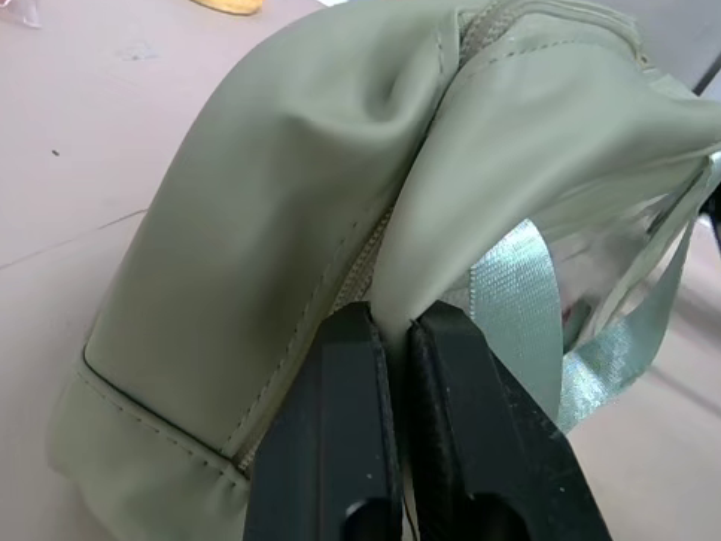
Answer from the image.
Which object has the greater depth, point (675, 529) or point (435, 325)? point (675, 529)
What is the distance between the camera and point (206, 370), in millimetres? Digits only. 111
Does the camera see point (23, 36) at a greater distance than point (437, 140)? Yes
